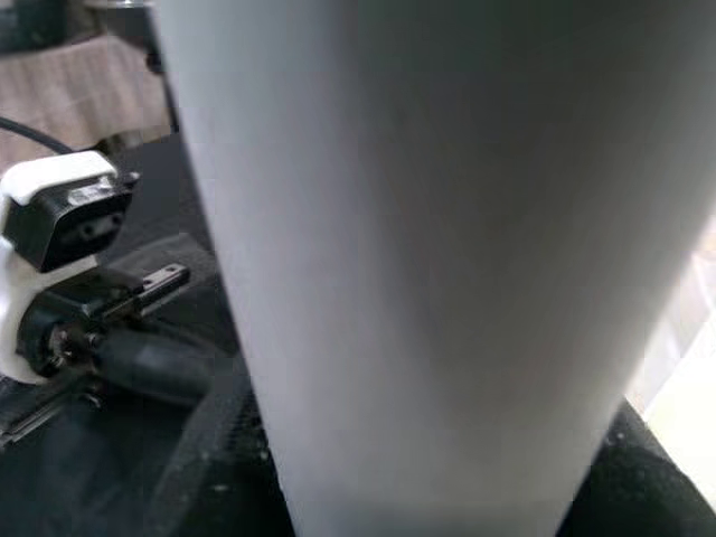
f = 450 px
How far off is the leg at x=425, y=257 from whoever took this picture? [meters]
0.050 m
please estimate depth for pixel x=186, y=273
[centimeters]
26.3 cm
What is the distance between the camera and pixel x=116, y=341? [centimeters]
21.3 cm
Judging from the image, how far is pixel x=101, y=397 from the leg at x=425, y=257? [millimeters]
222 mm
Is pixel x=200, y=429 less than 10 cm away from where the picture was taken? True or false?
True
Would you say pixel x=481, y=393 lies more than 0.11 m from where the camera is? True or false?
False
